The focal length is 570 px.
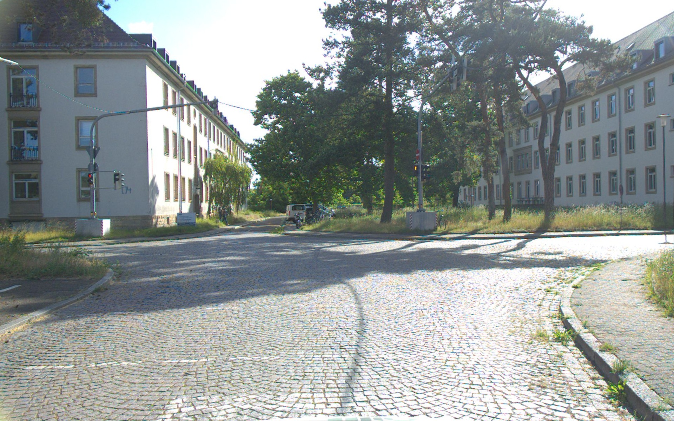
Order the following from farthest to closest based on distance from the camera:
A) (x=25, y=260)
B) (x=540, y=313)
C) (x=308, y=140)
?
1. (x=308, y=140)
2. (x=25, y=260)
3. (x=540, y=313)

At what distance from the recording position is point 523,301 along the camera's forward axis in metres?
9.17

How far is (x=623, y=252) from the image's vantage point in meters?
17.4

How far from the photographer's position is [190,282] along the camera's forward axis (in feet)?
38.9

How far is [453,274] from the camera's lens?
1249 centimetres

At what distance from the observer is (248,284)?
11147 mm

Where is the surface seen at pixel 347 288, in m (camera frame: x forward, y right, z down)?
(10.46, 0.10, 1.43)

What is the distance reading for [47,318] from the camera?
864 cm

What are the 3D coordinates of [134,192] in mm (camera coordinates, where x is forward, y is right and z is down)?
(39862, -14653, -967)

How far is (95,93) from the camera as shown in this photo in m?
45.5

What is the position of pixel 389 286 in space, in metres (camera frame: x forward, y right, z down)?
(10.62, 0.89, 1.42)

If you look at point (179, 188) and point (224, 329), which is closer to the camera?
point (224, 329)

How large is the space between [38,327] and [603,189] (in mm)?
56113

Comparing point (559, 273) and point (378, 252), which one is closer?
point (559, 273)

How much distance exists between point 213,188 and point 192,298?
50.8 meters

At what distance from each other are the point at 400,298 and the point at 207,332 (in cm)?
355

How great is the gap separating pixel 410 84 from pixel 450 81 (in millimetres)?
6627

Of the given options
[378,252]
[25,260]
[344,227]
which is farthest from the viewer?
[344,227]

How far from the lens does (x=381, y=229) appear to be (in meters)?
31.0

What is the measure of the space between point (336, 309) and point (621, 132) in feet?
169

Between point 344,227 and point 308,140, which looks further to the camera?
point 308,140

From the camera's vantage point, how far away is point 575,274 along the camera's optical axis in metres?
12.8

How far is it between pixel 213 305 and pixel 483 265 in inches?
301
